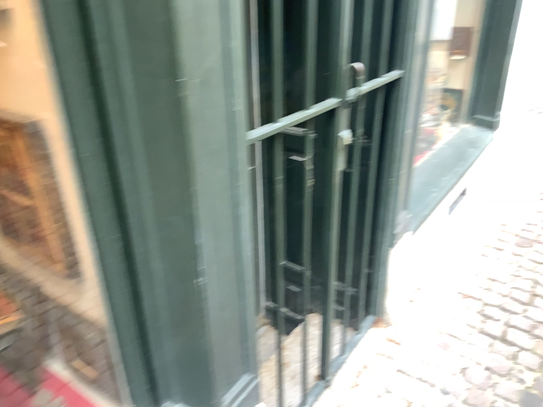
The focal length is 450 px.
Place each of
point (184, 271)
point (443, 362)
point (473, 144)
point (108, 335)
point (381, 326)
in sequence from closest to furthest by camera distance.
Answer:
1. point (184, 271)
2. point (108, 335)
3. point (443, 362)
4. point (381, 326)
5. point (473, 144)

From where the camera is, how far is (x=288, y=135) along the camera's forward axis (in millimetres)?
1111

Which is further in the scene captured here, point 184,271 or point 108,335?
point 108,335

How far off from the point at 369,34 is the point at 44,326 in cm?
132

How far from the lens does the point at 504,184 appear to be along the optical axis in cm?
323

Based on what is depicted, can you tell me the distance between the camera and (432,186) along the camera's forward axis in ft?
7.58

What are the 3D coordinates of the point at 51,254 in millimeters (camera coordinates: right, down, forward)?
(-453, 106, 951)

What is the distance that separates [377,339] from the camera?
1908 millimetres

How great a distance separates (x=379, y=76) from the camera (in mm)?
1473

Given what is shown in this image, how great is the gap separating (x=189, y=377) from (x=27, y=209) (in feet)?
1.65

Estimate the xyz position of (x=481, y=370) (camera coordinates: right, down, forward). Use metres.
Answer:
(0.83, 0.65, 1.76)

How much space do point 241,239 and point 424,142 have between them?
2.31 meters

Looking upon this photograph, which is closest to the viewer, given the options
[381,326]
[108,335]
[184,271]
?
[184,271]

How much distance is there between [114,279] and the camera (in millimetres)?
911

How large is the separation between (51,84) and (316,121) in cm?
63

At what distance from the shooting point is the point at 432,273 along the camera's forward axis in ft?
7.55

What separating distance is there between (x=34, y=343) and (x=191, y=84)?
3.12ft

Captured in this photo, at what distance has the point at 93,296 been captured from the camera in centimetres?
100

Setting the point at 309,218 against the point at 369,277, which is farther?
the point at 369,277

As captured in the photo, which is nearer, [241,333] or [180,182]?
[180,182]

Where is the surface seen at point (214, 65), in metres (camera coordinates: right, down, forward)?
(-0.09, -0.24, 0.77)

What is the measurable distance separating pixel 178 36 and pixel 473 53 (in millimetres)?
2774

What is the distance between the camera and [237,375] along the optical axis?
1.06 metres
